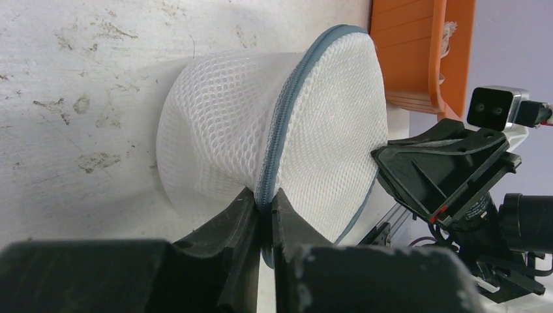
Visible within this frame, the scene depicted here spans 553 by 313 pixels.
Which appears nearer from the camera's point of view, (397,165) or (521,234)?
(397,165)

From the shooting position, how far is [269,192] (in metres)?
0.118

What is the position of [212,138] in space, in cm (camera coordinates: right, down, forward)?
(-3.2, -1.1, 14.6)

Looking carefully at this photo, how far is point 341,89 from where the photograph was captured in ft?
0.563

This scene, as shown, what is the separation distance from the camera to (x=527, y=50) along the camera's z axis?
0.531 m

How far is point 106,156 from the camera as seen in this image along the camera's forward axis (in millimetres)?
164

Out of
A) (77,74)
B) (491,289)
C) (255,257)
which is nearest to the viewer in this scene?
(255,257)

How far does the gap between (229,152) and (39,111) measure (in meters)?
0.097

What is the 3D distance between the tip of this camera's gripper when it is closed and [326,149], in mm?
58

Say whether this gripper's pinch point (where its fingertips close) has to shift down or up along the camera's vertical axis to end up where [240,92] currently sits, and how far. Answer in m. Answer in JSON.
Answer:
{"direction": "up", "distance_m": 0.053}

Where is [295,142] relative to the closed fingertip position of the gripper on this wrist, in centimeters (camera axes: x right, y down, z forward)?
(1.7, -2.7, 0.8)

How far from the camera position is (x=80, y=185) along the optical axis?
155mm

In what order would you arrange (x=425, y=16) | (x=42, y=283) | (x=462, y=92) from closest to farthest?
(x=42, y=283), (x=425, y=16), (x=462, y=92)

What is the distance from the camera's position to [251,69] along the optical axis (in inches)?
6.26

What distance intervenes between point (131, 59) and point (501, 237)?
0.374 m

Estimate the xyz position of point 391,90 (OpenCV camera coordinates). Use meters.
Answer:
(0.168, -0.100, 0.405)

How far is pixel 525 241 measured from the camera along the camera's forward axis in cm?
27.1

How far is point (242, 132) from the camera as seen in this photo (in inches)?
5.39

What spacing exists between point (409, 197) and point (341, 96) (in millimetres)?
132

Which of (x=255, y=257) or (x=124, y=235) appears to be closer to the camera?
(x=255, y=257)

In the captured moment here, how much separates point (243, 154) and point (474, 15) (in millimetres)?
625

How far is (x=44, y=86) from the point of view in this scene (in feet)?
0.455

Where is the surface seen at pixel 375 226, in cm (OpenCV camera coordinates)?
(19.1, 12.6, 53.1)

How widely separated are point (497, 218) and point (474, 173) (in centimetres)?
8.6

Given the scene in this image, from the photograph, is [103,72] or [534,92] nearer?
[103,72]

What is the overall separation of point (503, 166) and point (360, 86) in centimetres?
16.6

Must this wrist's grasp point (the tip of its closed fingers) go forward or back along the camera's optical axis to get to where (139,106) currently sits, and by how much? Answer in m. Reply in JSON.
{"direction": "forward", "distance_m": 0.026}
